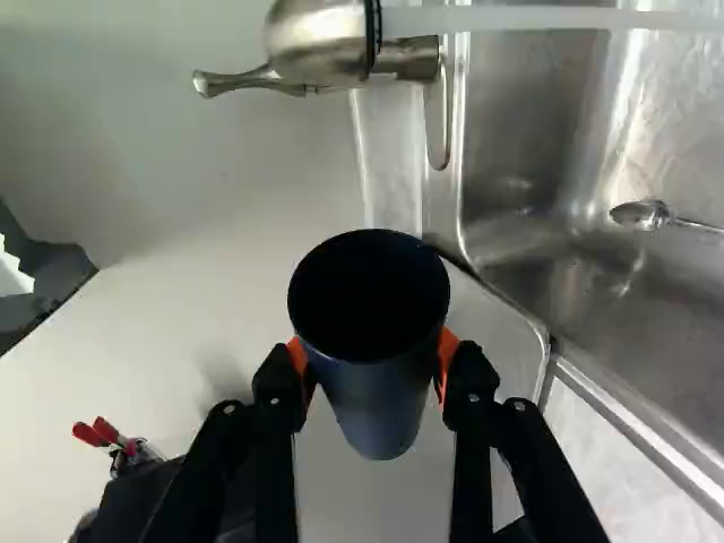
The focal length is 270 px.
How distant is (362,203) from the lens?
1.620 ft

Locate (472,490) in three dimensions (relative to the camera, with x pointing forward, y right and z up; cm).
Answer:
(8.8, 3.3, -6.9)

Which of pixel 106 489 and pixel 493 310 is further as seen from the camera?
pixel 106 489

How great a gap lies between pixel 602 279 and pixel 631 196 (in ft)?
0.416

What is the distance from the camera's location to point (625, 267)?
342mm

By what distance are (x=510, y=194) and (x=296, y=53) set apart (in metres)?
0.345

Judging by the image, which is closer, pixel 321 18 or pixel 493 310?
pixel 321 18

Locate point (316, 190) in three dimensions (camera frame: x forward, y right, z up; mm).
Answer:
(458, -95, 154)

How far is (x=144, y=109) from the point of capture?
13.38 inches

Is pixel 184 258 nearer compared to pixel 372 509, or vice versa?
pixel 372 509

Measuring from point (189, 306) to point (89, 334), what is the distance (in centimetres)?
16.0

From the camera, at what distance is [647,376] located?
9.00 inches

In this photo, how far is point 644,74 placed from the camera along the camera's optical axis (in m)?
0.300

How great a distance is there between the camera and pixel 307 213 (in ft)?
1.547

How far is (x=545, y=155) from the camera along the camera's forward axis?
0.373 meters

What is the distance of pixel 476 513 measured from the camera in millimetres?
82

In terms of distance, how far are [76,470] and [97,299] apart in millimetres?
446

